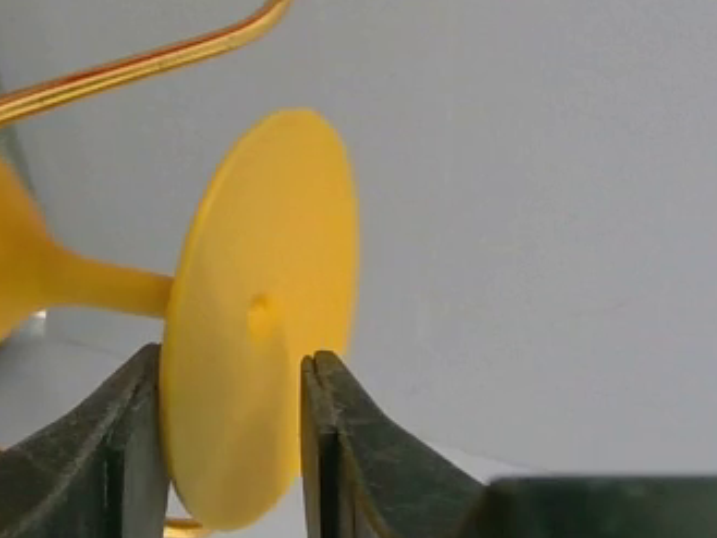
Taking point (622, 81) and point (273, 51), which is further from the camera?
point (273, 51)

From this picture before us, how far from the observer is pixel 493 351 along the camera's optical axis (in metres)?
0.489

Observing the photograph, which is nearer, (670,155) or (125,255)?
(670,155)

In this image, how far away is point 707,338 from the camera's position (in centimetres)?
43.7

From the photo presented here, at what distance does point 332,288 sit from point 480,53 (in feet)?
0.836

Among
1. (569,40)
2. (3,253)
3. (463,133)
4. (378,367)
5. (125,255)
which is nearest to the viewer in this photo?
(3,253)

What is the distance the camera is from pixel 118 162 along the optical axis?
1.733 feet

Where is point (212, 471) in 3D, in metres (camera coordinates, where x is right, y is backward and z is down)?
(-0.024, -0.141, 0.034)

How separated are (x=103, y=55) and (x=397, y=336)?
0.780 feet

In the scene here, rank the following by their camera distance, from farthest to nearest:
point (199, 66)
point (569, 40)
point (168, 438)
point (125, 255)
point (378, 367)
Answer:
point (125, 255)
point (378, 367)
point (199, 66)
point (569, 40)
point (168, 438)

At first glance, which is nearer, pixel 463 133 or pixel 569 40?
pixel 569 40

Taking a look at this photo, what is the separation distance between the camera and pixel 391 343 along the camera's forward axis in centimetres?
51.5

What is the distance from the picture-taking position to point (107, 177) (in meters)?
0.539

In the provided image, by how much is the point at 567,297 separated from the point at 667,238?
60 millimetres

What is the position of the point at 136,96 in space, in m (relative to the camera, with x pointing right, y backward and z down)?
(-0.131, -0.494, -0.102)

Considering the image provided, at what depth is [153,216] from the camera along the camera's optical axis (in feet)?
1.776

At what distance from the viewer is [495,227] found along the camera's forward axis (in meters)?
0.449

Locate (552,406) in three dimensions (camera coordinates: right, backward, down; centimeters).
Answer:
(10.7, -49.4, 7.7)

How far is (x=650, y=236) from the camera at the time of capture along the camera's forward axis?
0.421 metres

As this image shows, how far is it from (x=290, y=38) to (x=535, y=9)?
0.403 ft

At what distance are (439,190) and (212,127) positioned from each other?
13.5 cm

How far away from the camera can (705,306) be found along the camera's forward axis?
16.88 inches
